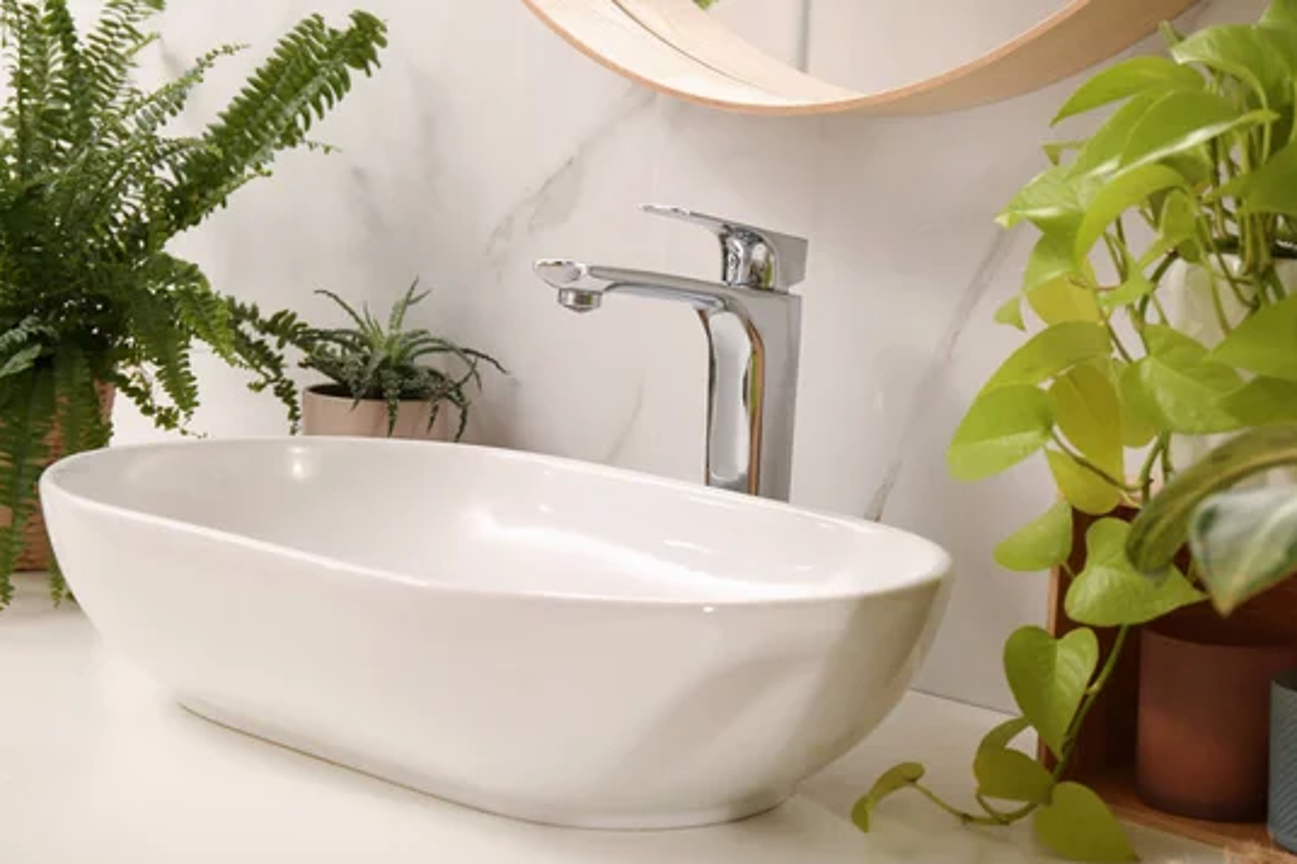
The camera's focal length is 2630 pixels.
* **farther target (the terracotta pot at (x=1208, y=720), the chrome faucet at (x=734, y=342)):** The chrome faucet
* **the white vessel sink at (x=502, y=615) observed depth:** 4.4 feet
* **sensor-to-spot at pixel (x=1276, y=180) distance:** 4.2 feet
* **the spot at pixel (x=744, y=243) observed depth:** 5.5 feet
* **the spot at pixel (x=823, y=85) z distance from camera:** 5.8 feet
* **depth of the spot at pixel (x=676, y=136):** 6.2 feet
